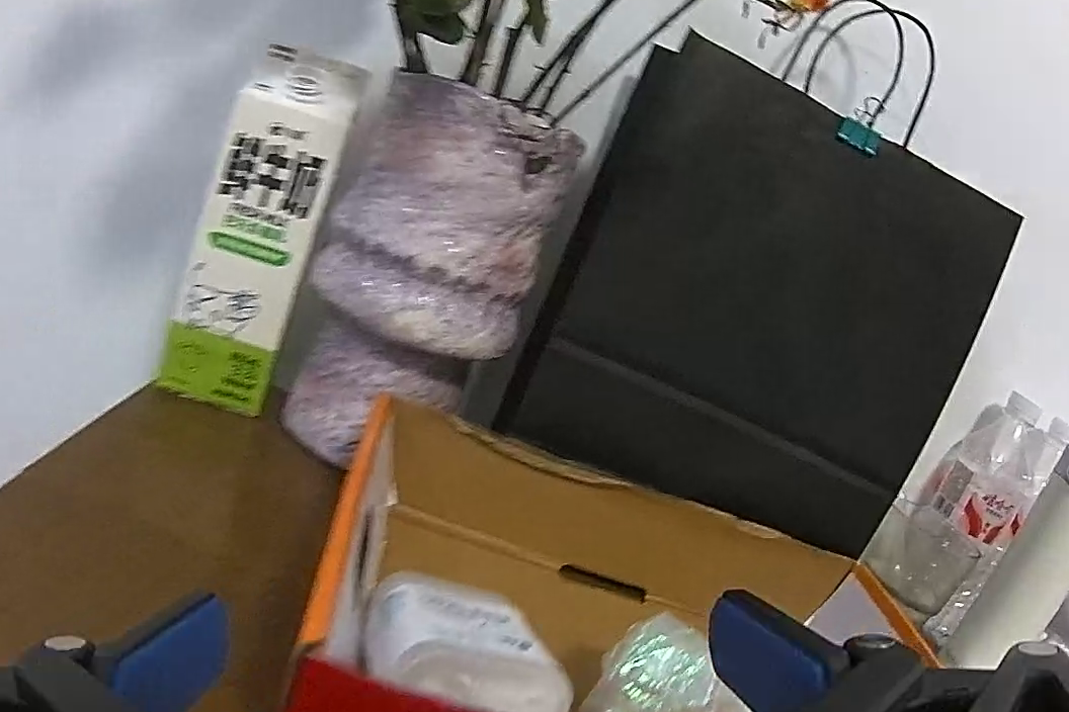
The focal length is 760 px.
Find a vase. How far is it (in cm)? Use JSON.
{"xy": [429, 256], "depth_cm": 40.9}
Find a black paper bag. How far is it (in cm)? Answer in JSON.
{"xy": [761, 316], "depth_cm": 42.9}
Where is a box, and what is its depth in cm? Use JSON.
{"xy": [295, 110], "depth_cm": 41.8}
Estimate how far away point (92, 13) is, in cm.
49.8
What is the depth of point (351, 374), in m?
0.456
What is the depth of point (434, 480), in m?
0.439
